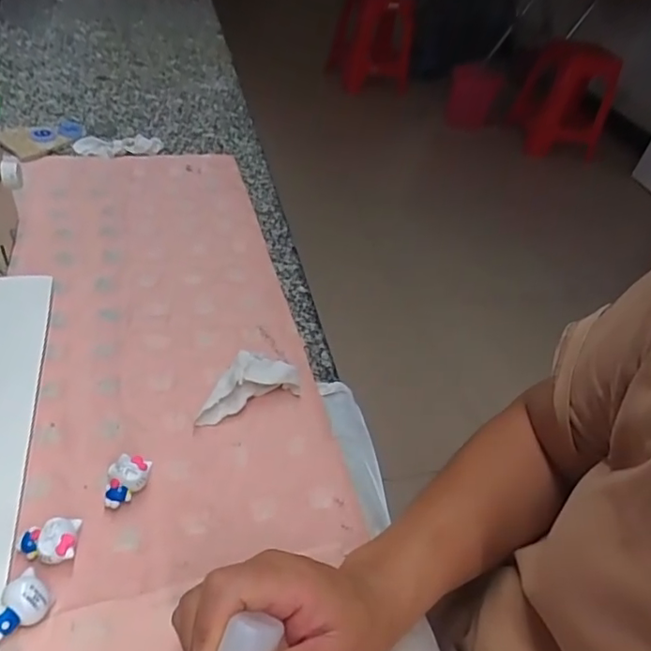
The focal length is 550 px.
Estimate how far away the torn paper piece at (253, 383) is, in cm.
44.8
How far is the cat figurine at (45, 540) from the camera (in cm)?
33.5
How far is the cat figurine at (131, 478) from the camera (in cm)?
36.9
